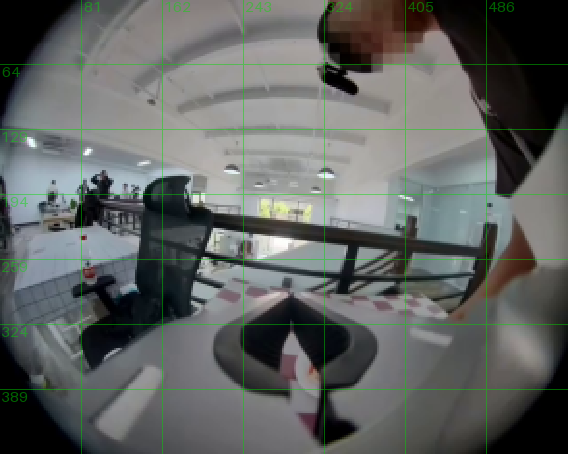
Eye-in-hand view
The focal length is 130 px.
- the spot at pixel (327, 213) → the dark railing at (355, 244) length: 16 feet
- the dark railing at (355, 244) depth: 2 feet
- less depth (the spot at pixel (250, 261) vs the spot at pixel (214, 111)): The spot at pixel (250, 261)
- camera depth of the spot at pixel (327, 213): 17 feet
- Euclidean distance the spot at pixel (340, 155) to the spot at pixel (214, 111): 14 feet
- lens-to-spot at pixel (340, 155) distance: 15 feet
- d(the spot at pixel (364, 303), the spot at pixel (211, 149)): 19 feet
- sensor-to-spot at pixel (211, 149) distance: 14 feet
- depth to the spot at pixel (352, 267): 2 feet
